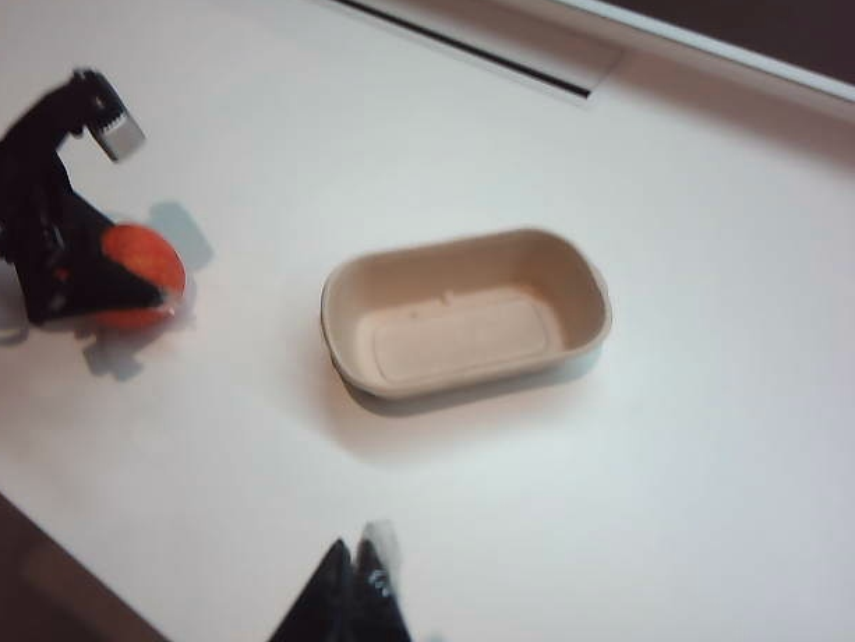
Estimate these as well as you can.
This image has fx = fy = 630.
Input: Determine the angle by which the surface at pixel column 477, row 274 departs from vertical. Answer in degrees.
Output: 15
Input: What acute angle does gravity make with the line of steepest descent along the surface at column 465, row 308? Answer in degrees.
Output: 88
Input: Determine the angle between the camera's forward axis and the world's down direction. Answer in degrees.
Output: 34
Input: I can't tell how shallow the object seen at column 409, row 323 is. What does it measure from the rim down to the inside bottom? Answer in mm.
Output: 48
